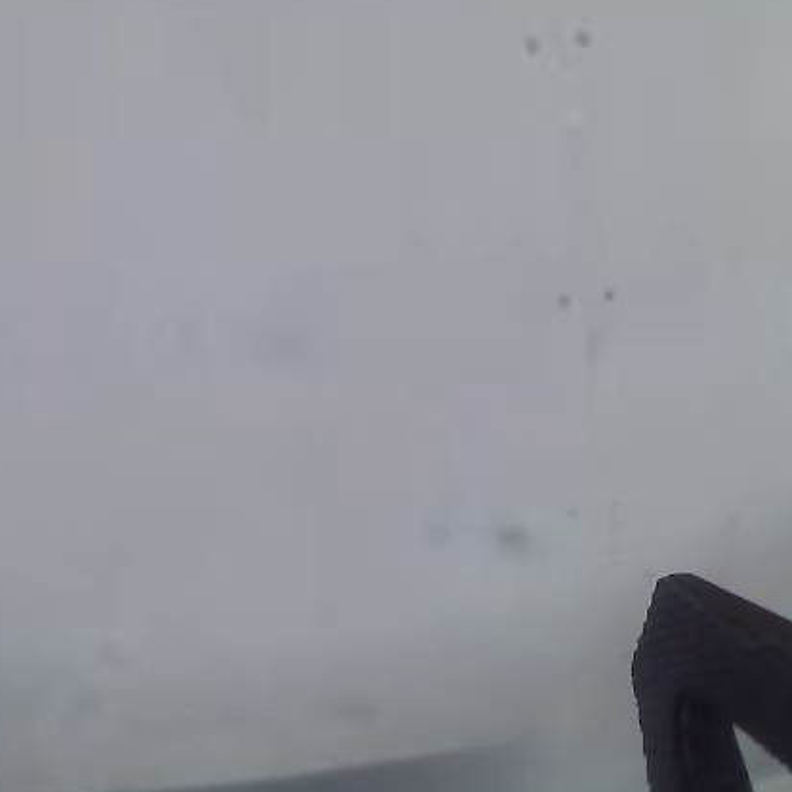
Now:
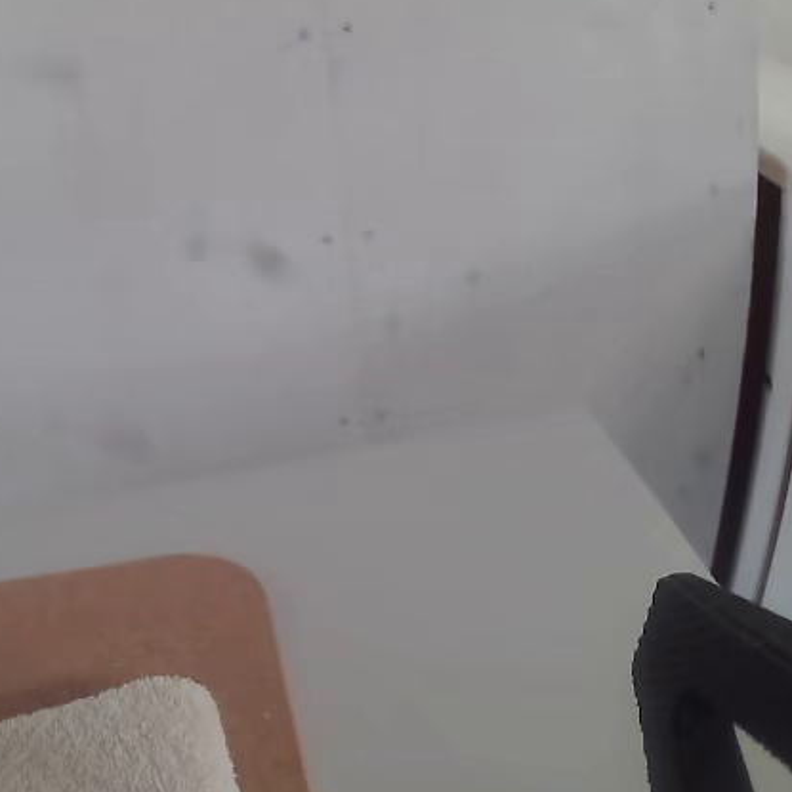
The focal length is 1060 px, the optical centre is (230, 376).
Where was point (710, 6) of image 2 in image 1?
out of view
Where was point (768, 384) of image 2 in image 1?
out of view
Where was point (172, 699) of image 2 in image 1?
out of view
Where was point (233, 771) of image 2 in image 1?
out of view
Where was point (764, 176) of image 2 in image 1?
out of view
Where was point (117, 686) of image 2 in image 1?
out of view
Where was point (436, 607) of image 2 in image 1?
out of view
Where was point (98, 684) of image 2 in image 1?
out of view
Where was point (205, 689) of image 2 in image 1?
out of view
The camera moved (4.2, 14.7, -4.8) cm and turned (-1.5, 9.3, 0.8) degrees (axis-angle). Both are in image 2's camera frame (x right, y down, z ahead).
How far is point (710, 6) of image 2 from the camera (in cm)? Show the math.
Match in image 1: out of view, so can't triangulate
Depth by eye ≈ 61.6 cm
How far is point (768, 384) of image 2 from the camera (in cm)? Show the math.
Match in image 1: out of view, so can't triangulate
Depth by eye ≈ 77.7 cm
